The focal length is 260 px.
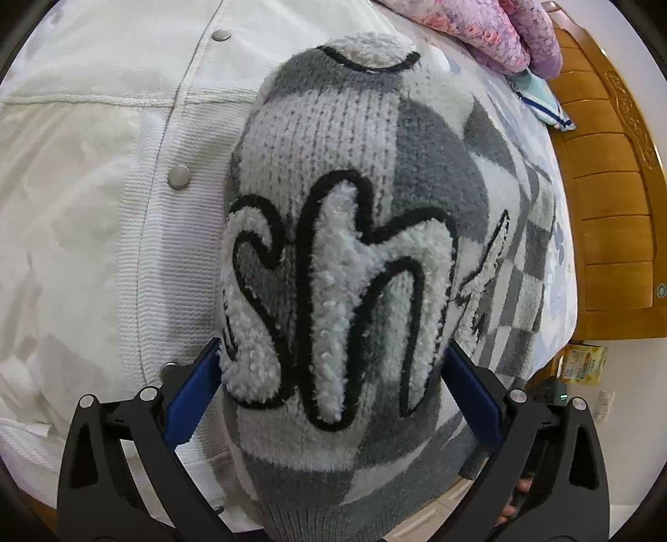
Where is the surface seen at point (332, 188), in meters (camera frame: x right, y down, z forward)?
(0.000, -0.024, 0.072)

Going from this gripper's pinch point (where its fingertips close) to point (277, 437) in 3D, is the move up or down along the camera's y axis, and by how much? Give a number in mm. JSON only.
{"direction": "down", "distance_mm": 32}

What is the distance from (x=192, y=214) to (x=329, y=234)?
98mm

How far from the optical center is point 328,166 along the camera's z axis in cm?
7.1

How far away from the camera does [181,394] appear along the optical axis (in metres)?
0.068

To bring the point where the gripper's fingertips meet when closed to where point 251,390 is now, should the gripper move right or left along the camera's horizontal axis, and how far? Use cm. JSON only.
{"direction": "left", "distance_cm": 3.1}

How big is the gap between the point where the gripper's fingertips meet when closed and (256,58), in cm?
20.6

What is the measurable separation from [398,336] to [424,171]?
55 millimetres

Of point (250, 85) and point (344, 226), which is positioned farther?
point (250, 85)

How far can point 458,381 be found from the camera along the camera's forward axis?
0.089 metres

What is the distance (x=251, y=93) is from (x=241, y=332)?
156 millimetres

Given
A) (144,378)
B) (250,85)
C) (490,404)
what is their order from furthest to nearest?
(250,85) → (144,378) → (490,404)

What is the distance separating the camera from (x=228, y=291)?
86mm

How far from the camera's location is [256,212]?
0.259ft

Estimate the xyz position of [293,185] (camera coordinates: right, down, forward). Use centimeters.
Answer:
(-1.2, -2.6, 7.4)

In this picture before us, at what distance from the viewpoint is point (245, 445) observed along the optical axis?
0.304 ft

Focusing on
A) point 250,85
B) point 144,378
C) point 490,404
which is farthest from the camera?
point 250,85

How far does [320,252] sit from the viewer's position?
2.88 inches

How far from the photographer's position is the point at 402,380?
0.086 m

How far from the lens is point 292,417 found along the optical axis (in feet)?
0.269

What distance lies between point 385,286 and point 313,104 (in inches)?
2.51

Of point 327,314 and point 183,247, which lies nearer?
point 327,314

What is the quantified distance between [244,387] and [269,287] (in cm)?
4.2

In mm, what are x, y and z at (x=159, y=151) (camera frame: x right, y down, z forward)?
(-103, -70, 112)

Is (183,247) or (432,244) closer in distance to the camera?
(432,244)

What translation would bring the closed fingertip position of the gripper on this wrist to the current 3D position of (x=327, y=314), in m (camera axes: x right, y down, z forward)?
(-0.002, -0.022, -0.056)

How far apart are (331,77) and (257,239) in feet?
0.209
